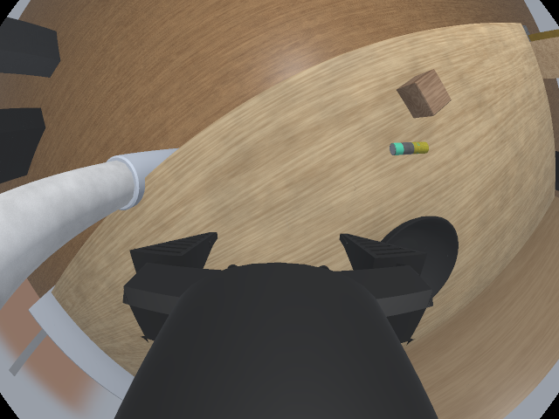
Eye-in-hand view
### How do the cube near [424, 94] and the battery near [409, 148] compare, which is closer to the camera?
The cube, by the look of it.

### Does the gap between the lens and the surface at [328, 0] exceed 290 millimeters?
yes

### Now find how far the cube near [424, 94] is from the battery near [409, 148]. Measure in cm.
Estimated: 8.3 centimeters.

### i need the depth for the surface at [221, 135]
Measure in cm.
Roughly 26.2 centimeters from the viewpoint.

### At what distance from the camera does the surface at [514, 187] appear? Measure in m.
Looks like 0.284 meters.

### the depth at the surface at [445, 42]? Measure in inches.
About 7.9 inches.

